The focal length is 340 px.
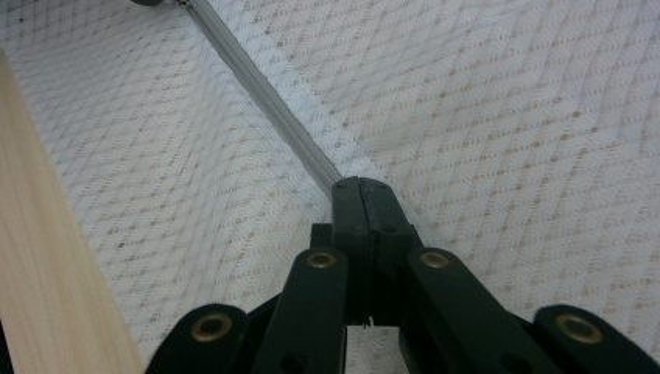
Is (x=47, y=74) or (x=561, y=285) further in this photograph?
(x=47, y=74)

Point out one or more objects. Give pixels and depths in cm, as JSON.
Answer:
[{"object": "grey zipper tape", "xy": [265, 97], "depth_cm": 13.2}]

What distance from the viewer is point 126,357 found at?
116 mm

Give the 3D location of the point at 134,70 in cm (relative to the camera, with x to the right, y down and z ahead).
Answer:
(-8.7, -5.2, 15.0)

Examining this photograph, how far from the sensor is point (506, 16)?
12.2 cm

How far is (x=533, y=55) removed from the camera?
0.386ft

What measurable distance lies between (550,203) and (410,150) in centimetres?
4.6

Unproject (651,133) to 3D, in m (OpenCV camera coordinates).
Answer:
(0.099, -0.016, 0.103)

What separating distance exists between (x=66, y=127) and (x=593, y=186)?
0.20 metres

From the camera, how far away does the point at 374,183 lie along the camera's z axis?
0.304 feet

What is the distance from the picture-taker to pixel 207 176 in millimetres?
119

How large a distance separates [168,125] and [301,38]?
6.4 centimetres

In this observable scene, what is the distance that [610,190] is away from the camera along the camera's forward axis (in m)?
0.10

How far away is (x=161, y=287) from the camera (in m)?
0.12

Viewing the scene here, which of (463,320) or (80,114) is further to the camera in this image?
(80,114)

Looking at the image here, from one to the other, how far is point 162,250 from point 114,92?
0.257 ft

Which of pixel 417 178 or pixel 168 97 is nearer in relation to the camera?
pixel 417 178

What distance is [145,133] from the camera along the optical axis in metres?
0.14
